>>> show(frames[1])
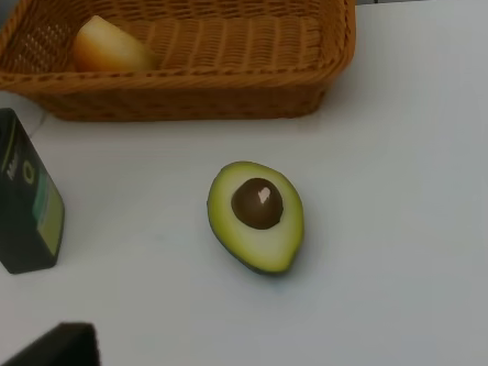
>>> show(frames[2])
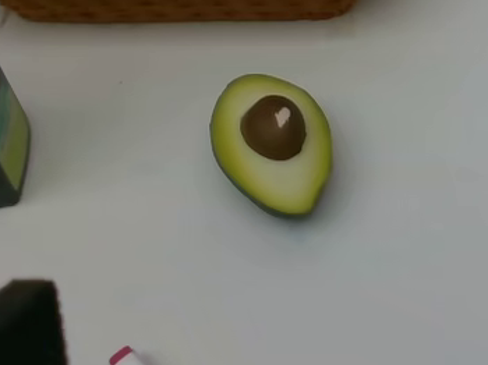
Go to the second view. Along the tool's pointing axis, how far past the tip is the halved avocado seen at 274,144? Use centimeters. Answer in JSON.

{"result_cm": 30.0}

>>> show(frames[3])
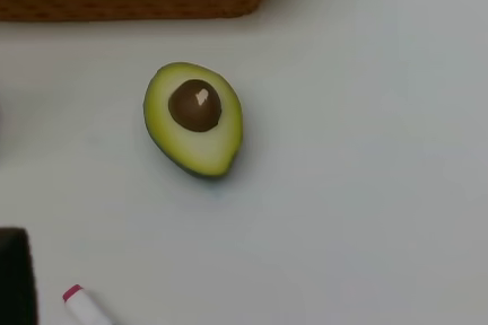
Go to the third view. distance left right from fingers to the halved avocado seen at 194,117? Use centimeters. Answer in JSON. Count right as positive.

{"right_cm": -5.1}

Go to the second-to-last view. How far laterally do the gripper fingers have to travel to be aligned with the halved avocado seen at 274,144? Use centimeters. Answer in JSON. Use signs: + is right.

{"right_cm": -4.5}

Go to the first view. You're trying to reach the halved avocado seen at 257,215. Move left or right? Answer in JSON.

{"result": "left"}

